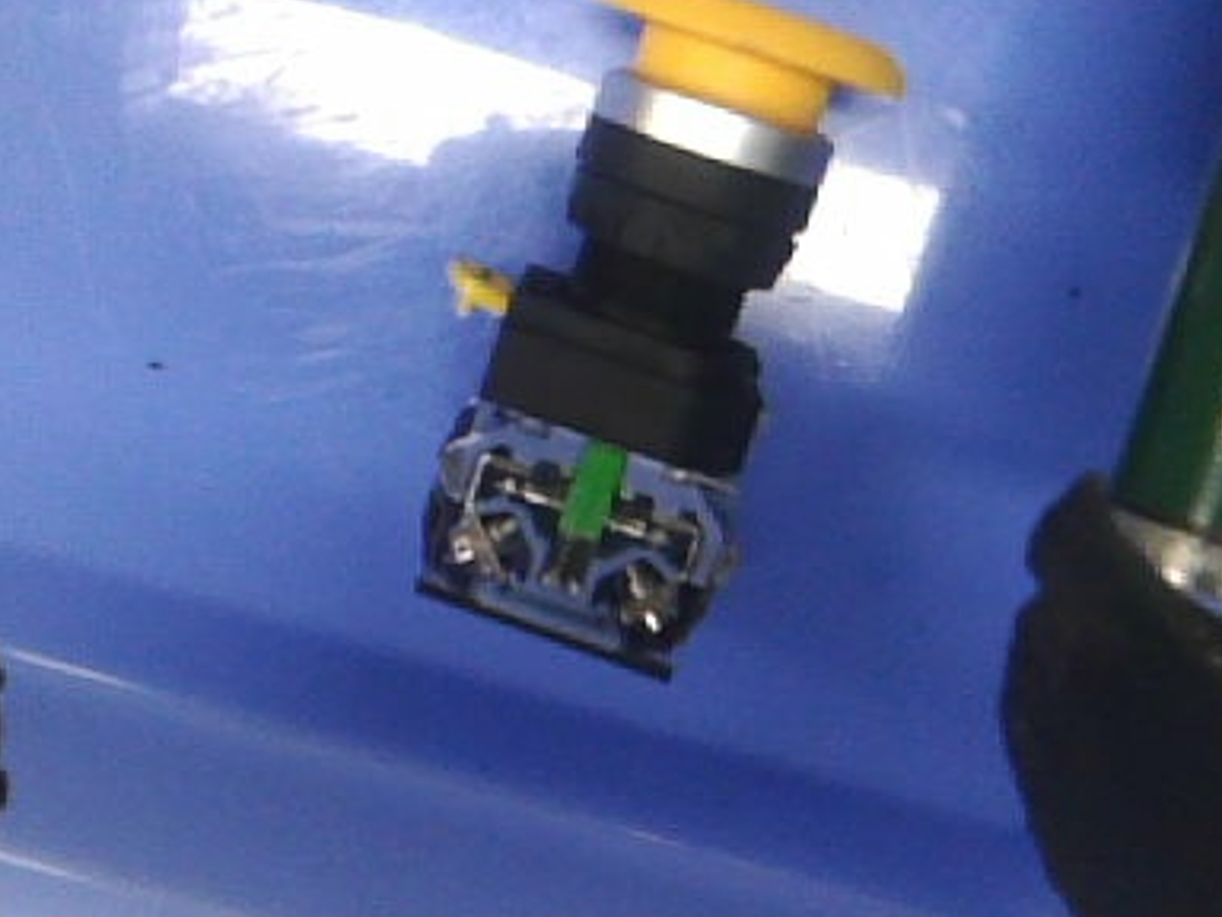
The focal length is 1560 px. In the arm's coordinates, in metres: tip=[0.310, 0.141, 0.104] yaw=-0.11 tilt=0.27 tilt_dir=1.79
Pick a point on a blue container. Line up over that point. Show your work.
Blue container: at (30, 36)
Going straight down, the gripper lands at: (537, 543)
Gap right in the picture ≈ -0.071 m
Gap up in the picture ≈ 0.060 m
Picture right, in the arm's axes = (cos(yaw), sin(yaw)) = (cos(-0.11), sin(-0.11)) = (0.994, -0.110)
Picture up, in the arm's axes = (-sin(yaw), cos(yaw)) = (0.110, 0.994)
Move = gap right · picture right + gap up · picture up = -0.071 · (0.994, -0.110) + 0.060 · (0.110, 0.994) = (-0.064, 0.067) m
Goal = tip + move = (0.310, 0.141) + (-0.064, 0.067) = (0.246, 0.208) m
Distance to move = √((-0.064)² + 0.067²) = 0.093 m
Lined up before the move (within 0.02 m)? 0.093 ≥ 0.02, so no
